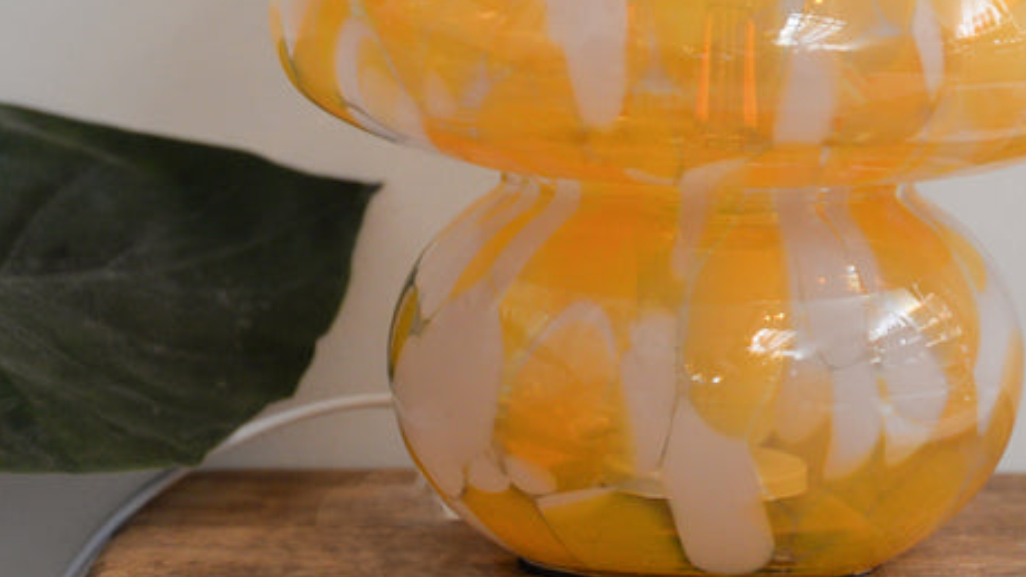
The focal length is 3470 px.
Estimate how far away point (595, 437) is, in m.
0.862
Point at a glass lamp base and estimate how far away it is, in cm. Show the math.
Position in the image: (705, 376)
Opposite edges: (392, 372), (1018, 388)
Apparent span = √((1018 - 392)² + (388 - 372)²) = 626 px
Real span ≈ 15.7 cm
Distance = focal length × real span / apparent span = 3470 × 15.7 / 626 = 87.0 cm
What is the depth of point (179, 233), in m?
0.993
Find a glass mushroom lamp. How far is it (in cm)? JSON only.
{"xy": [716, 50], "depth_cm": 83.2}
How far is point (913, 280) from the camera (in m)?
0.887
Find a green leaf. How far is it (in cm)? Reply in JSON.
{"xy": [43, 291], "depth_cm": 96.9}
